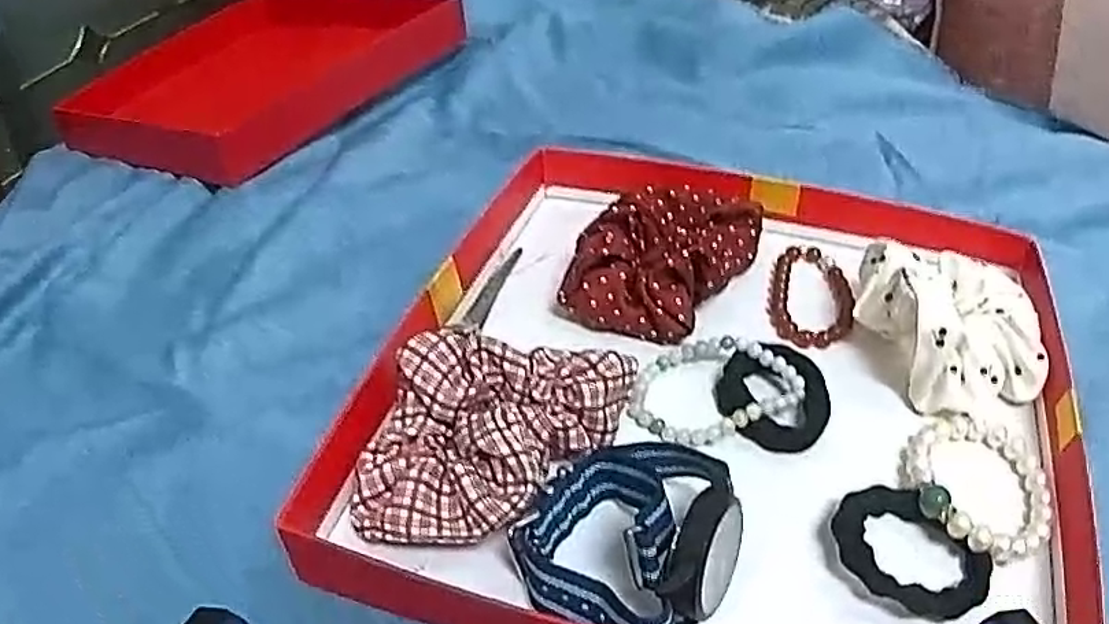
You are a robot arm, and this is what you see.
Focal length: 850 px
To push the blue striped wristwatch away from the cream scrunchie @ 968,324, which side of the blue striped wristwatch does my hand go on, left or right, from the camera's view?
right
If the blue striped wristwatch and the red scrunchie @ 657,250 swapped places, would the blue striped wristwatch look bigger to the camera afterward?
no
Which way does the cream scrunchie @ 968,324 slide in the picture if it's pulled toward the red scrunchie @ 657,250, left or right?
left
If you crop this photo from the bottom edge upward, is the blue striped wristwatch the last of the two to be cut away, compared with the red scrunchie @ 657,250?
no
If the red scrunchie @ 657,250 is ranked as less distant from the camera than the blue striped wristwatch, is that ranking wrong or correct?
wrong
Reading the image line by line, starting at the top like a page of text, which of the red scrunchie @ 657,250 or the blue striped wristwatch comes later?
the blue striped wristwatch
